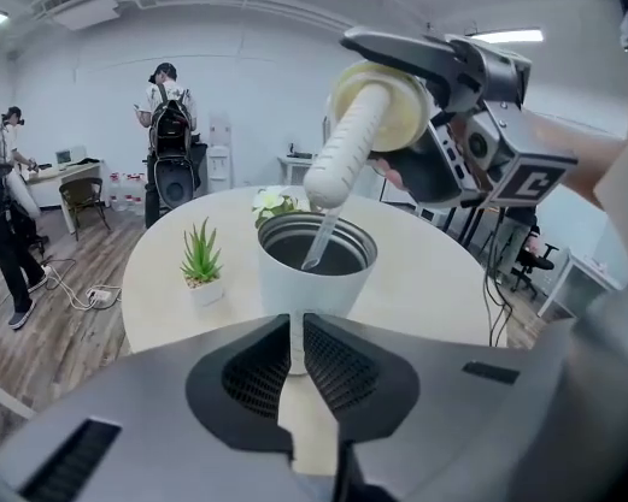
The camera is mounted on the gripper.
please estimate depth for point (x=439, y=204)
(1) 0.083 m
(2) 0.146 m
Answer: (2)
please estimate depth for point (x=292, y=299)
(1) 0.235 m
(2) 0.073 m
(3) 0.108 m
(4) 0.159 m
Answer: (3)
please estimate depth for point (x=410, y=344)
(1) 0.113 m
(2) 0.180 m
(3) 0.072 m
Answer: (3)
